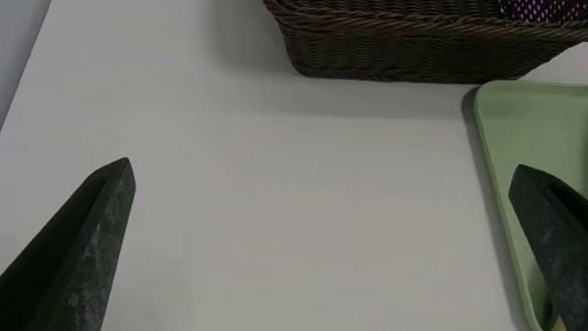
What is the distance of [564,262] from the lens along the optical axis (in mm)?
99

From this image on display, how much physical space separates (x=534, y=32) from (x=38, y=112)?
42.4cm

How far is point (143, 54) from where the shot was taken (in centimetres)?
50.0

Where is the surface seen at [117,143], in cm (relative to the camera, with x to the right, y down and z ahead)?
(-15.3, -1.9, 43.7)

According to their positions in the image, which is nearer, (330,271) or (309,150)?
(330,271)

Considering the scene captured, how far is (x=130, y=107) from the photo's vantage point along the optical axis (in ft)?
1.51

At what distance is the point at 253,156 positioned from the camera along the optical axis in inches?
17.27

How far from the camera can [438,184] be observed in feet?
1.43

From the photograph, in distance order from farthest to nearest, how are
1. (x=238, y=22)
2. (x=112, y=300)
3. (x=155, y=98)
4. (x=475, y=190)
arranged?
(x=238, y=22), (x=155, y=98), (x=475, y=190), (x=112, y=300)

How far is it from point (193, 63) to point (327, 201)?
197 millimetres

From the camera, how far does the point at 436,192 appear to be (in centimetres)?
43.0

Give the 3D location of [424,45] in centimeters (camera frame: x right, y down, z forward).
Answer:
(11.0, -10.1, 43.8)

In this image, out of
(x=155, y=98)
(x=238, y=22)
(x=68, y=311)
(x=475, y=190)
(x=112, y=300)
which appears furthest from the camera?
(x=238, y=22)

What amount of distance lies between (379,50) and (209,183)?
0.18 m

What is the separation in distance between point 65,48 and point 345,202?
0.31 m

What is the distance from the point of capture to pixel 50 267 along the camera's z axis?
83 millimetres

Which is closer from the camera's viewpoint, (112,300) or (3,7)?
(112,300)

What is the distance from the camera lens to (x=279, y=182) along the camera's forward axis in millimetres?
425

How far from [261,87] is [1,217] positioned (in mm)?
248

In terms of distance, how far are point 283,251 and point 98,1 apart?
0.35 meters

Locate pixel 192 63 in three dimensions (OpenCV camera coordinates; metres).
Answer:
(-0.099, -0.099, 0.498)

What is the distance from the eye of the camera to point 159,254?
0.38m

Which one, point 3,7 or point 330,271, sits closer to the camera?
point 330,271
